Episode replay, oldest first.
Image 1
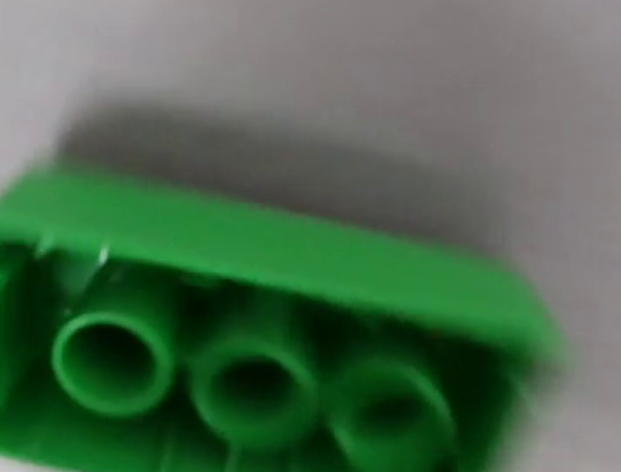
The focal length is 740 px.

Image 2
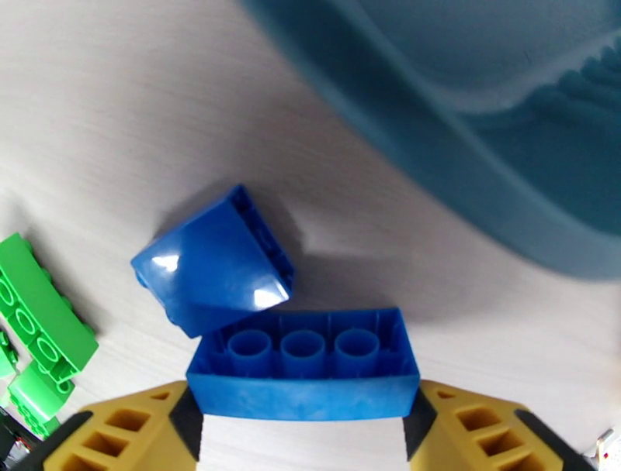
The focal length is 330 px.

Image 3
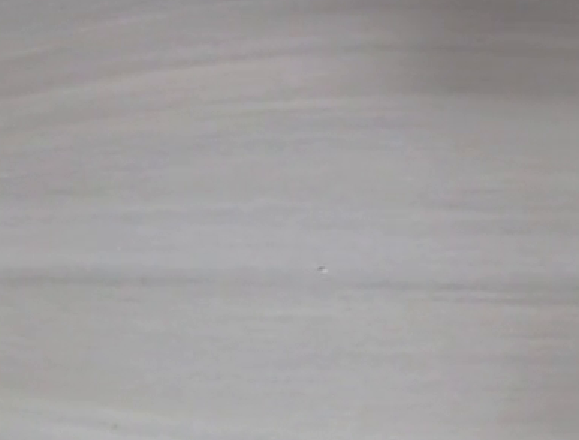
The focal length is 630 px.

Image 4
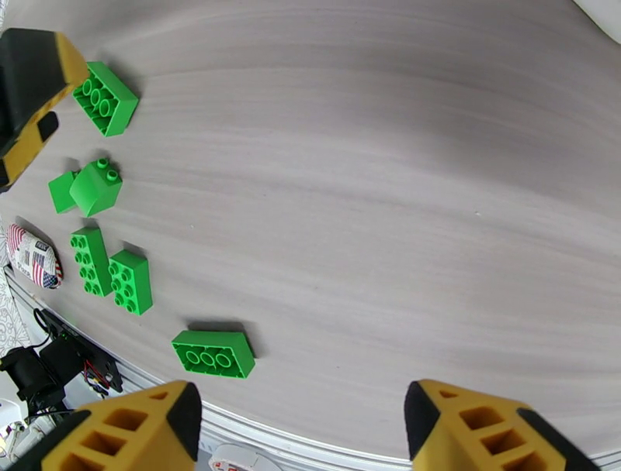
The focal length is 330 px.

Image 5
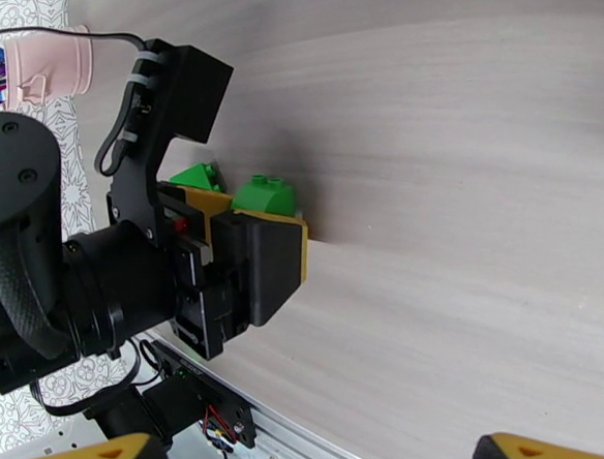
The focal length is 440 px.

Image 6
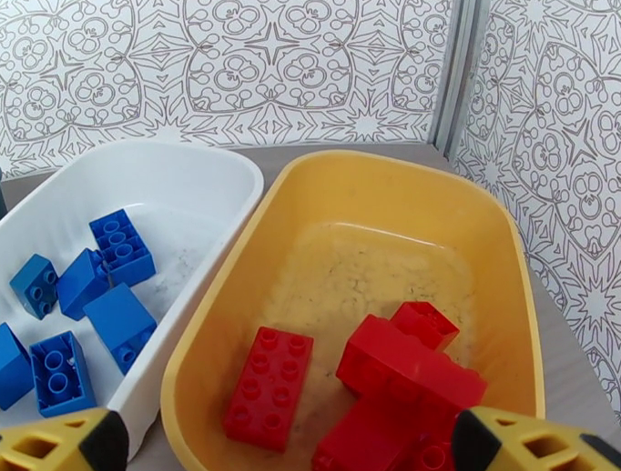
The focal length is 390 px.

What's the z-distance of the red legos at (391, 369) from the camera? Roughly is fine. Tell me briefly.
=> 150 millimeters from the camera.
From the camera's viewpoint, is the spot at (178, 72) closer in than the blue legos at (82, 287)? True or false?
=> False
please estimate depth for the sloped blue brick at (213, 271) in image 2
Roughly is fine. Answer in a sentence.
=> It's roughly 82 millimeters from the lens.
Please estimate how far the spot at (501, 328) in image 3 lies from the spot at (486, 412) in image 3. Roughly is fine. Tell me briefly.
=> Approximately 31 millimeters.
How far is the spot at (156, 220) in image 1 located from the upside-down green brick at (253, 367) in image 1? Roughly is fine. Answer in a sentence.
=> The distance is about 19 millimeters.
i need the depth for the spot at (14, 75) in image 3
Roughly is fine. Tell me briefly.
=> Somewhere near 197 millimeters.
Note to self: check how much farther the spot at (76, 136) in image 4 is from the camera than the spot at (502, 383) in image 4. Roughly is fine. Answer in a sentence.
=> I'd say 43 millimeters.
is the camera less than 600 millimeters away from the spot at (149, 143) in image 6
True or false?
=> True
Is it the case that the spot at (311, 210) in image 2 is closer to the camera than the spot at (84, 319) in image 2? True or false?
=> True
